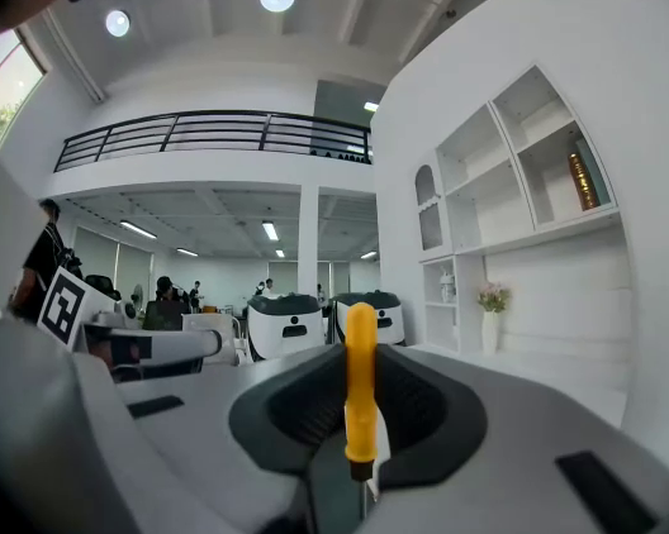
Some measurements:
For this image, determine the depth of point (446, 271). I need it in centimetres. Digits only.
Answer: 96.4
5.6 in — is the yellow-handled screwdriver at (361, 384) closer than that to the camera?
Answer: yes
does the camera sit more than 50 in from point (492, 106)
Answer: no
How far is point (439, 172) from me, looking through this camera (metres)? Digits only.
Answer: 0.891
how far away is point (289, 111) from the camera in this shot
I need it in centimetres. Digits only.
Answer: 264.5
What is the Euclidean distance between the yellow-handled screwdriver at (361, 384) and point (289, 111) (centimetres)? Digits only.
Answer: 376.5
